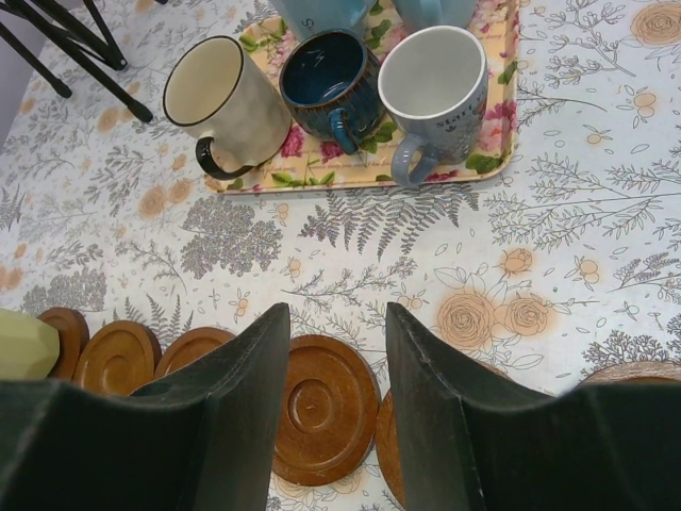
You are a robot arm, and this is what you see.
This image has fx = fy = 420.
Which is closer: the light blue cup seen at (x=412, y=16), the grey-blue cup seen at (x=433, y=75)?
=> grey-blue cup
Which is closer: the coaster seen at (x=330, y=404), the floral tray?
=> coaster
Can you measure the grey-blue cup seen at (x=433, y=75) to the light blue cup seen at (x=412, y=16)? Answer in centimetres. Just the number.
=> 9.7
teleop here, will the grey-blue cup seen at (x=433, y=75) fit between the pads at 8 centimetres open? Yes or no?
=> yes
